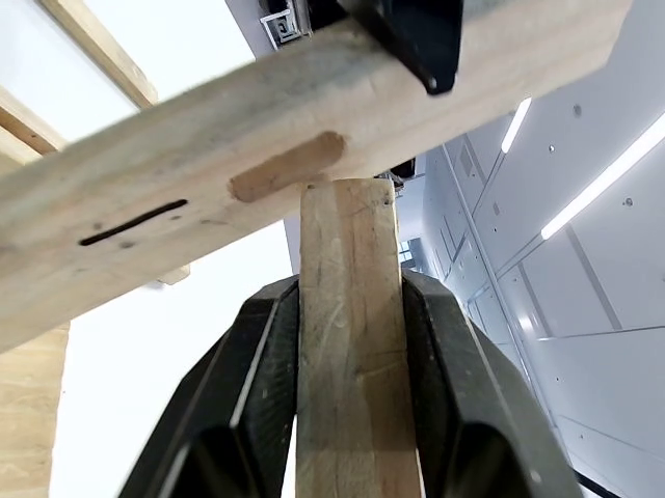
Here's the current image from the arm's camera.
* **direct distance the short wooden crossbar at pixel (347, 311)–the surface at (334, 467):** 1.4 inches
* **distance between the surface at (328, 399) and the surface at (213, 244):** 2.5 inches
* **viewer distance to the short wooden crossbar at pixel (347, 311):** 3.2 inches
